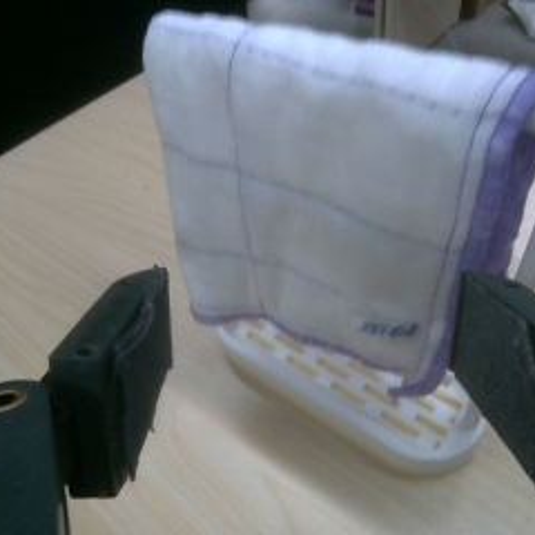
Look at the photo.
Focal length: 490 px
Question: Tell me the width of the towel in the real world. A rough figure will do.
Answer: About 13 centimetres across.

